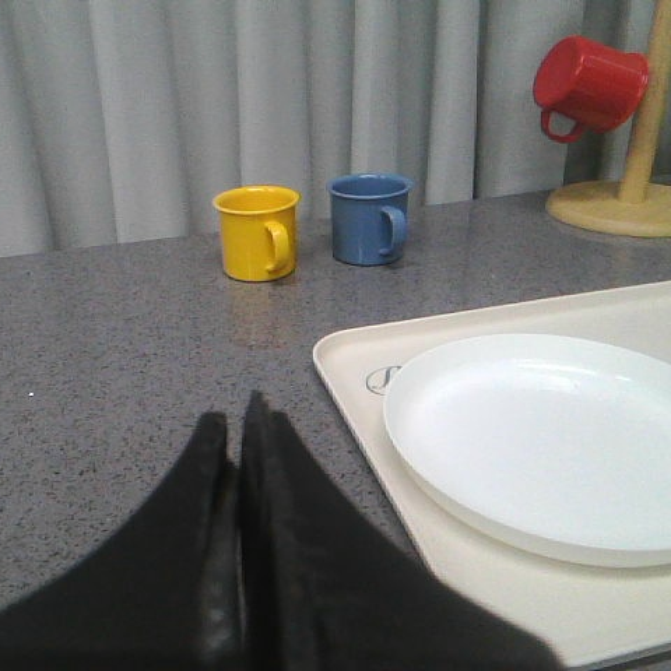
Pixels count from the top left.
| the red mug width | 9 centimeters. |
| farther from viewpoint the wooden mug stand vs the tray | The wooden mug stand. |
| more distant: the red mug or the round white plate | The red mug. |
